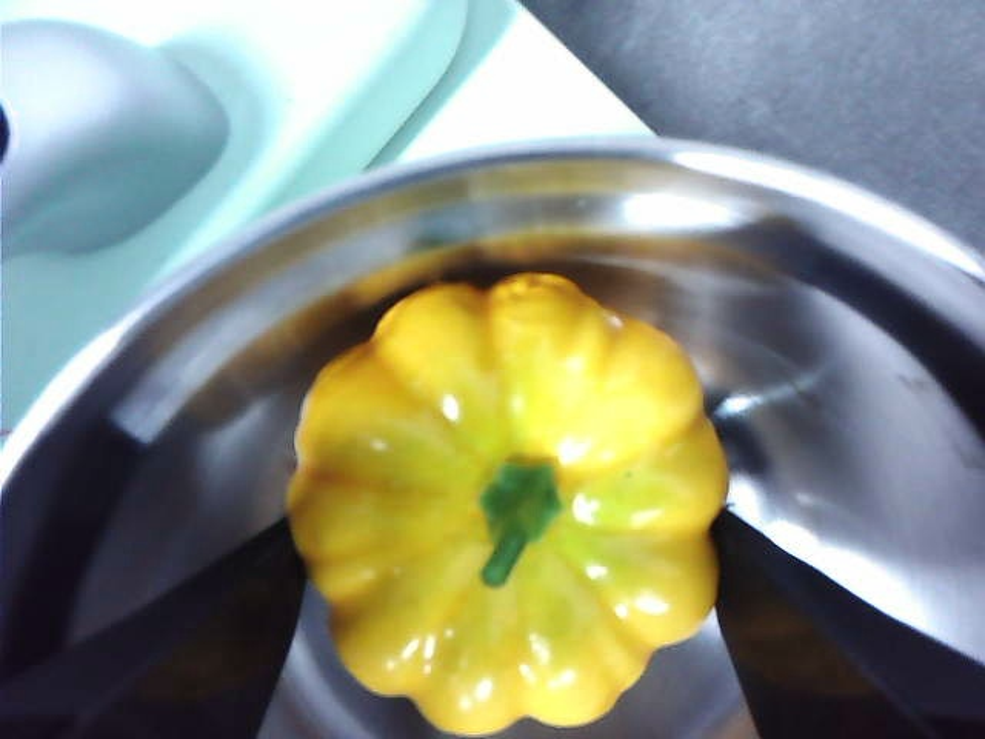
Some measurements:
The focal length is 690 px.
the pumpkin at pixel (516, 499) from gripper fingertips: 29 millimetres.
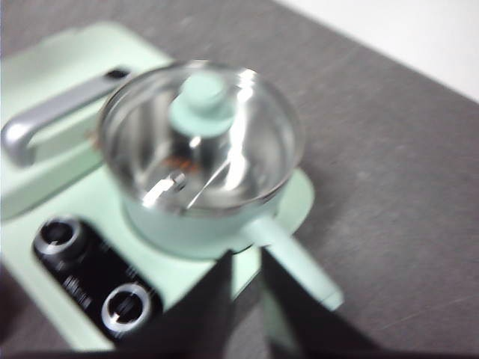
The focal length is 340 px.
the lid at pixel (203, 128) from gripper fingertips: 138 millimetres.
